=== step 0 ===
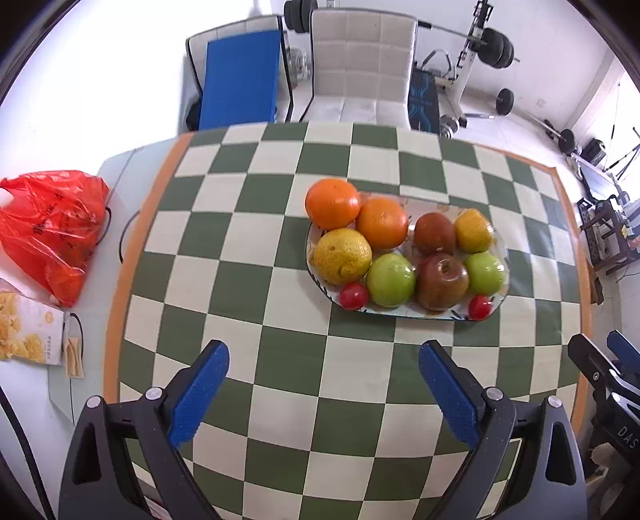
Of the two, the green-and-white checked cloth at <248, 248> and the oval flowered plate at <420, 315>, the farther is the green-and-white checked cloth.
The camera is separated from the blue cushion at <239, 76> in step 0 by twenty-five inches.
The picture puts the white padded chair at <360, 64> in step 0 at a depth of twenty-seven inches.
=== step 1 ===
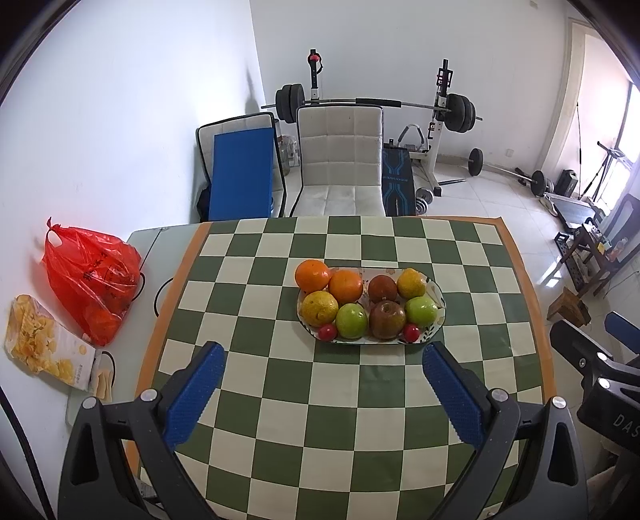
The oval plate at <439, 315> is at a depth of sixteen inches.
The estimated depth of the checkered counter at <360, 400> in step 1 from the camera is fourteen inches.
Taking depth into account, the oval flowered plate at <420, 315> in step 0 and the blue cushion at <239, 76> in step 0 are thirty-seven inches apart.
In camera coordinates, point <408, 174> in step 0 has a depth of thirteen inches.
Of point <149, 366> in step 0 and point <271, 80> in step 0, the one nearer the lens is point <149, 366> in step 0.
